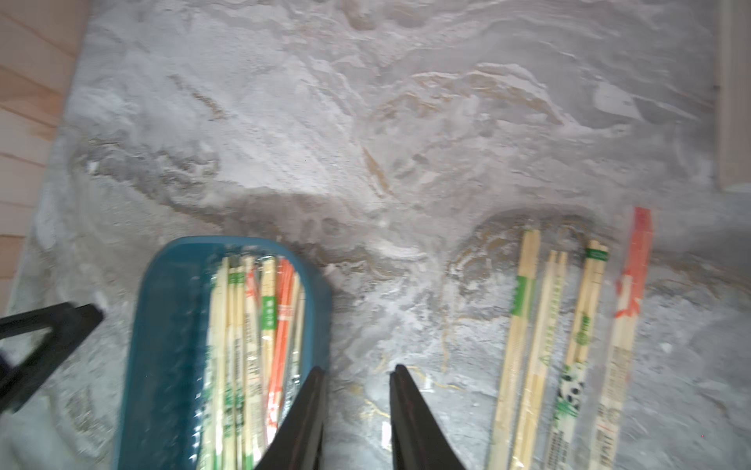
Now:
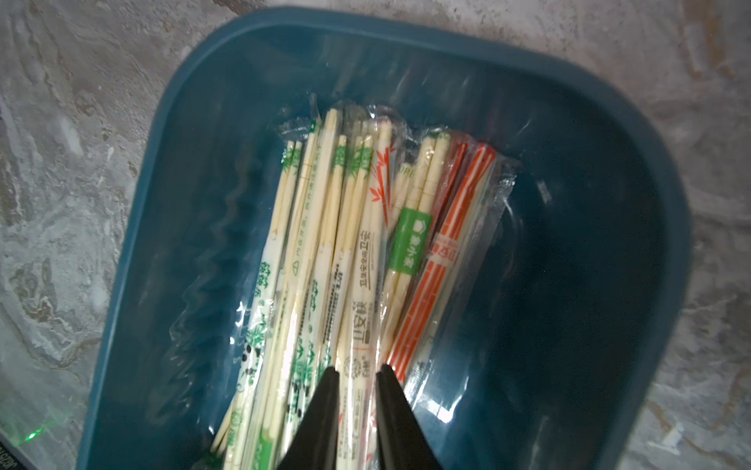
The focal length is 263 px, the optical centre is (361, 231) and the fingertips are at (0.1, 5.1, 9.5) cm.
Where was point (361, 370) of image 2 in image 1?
[256, 390]
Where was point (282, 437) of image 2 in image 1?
[225, 449]
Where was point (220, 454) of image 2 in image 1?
out of view
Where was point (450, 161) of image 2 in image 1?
[278, 268]
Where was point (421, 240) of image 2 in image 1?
[273, 310]
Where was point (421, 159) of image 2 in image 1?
[265, 270]
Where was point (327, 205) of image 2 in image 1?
[228, 305]
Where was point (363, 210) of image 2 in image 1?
[244, 302]
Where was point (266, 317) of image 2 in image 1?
[211, 376]
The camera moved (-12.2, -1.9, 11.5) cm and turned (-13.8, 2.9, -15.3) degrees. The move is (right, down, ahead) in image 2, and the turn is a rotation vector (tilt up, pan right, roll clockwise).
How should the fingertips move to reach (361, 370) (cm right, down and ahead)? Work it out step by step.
Match in image 1: (256, 390)
Lens distortion: small
Corrected for the turn = (256, 390) rotated by (13.8, -2.9, 15.3) degrees = (223, 285)
Shift in x = 223 - 361 = -138 px
Pixels from centre = 223 - 361 = -138 px
Depth = (focal length · move right - pixels from centre · move ahead) / shift = (263 · (-12.2) - (-138) · 11.5) / (-138) = (-3208.6 - (-1587)) / (-138) = -1621.6 / (-138) = 11.8 cm
Right of the camera ≈ 0.0 cm
Down from the camera ≈ 5.7 cm
Offset = (right, down, depth) - fingertips = (0.0, 5.7, 11.8) - (0.1, 5.1, 9.5) = (-0.1, 0.6, 2.3) cm
Between the fingers? no
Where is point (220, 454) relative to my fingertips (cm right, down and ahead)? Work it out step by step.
Match in image 1: out of view, so can't triangulate
Estimated depth ≈ 15.8 cm
Right of the camera ≈ -8.4 cm
Down from the camera ≈ 12.5 cm
Offset = (right, down, depth) - fingertips = (-8.4, 12.5, 15.8) - (0.1, 5.1, 9.5) = (-8.5, 7.4, 6.3) cm
Between the fingers? no
